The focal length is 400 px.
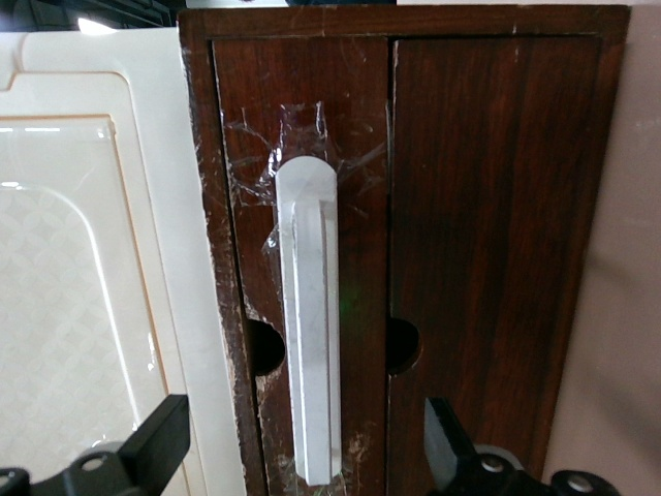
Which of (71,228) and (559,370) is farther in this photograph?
(559,370)

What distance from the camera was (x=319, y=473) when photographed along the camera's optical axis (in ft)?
0.741

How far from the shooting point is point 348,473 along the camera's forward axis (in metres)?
0.269

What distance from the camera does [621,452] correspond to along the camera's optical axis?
8.34 inches

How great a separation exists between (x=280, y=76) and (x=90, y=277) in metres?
0.150

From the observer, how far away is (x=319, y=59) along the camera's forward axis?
0.180 metres

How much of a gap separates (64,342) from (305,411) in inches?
5.84

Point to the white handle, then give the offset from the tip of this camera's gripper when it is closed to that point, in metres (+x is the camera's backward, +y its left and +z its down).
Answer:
[310, 332], offset (-0.028, -0.001, -0.015)

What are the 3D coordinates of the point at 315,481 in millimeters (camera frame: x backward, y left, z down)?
(-228, 11, 130)

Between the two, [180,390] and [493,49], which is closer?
[493,49]

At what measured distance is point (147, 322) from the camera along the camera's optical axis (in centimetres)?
23.1

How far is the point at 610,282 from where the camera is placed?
0.210 m

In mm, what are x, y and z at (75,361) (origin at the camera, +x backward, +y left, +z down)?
(-238, 155, 64)

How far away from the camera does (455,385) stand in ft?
0.819

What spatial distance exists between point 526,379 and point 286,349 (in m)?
0.154

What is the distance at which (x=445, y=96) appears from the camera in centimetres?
18.8

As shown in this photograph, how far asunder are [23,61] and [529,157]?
0.802 feet

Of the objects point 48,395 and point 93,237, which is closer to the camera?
point 93,237
